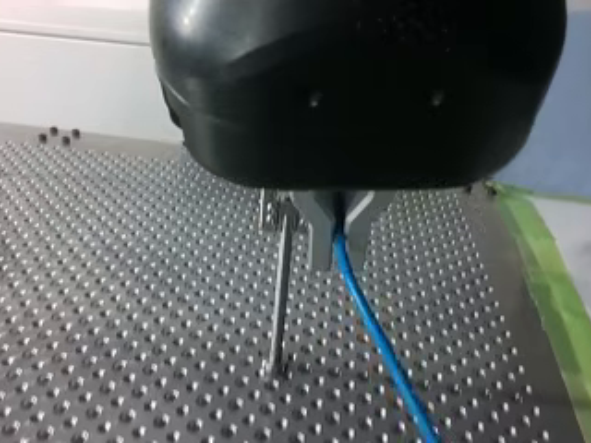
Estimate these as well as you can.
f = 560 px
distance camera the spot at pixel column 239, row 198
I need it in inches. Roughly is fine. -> 24 in, roughly.
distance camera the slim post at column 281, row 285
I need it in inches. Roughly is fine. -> 14 in, roughly.
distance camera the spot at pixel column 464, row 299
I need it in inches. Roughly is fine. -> 18 in, roughly.
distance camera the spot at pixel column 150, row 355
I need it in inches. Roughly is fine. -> 15 in, roughly.
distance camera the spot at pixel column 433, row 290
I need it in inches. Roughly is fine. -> 19 in, roughly.
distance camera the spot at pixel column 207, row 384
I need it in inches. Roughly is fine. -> 14 in, roughly.
